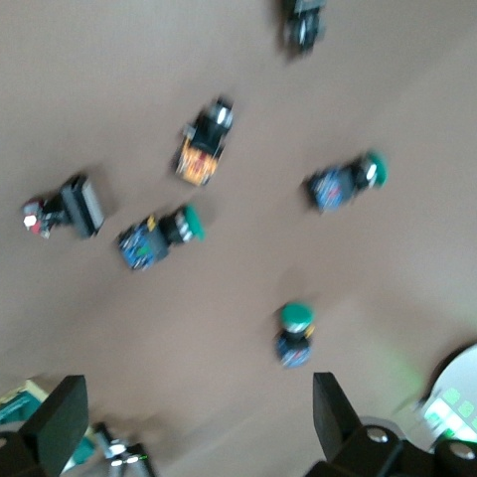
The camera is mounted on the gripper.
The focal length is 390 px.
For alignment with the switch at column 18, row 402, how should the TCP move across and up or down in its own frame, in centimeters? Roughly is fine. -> 20 centimeters to the left and 14 centimeters down, roughly.
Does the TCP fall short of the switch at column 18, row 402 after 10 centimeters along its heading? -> yes
